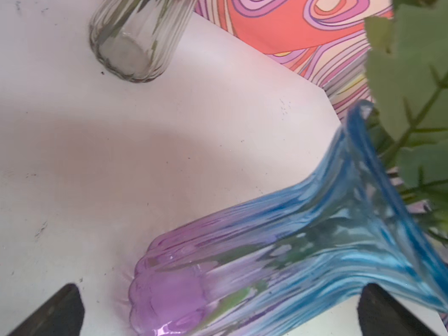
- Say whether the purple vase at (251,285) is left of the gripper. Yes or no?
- No
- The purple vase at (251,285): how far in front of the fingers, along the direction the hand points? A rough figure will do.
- Roughly 5 cm
